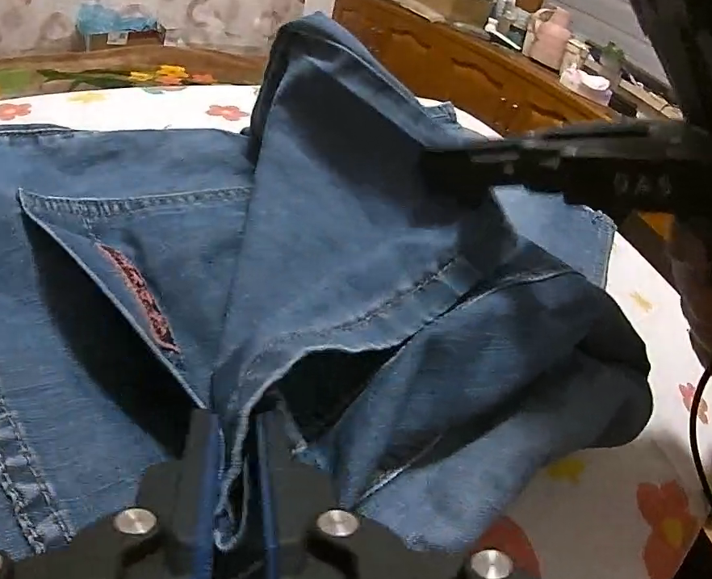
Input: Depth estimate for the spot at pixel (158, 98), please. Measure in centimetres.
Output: I'd say 35.7 cm.
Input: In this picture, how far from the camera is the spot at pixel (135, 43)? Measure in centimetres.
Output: Somewhere near 152.0 cm.
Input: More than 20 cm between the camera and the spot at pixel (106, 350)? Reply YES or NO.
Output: NO
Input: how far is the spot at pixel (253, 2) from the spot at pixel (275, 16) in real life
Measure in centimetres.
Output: About 12.1 cm.
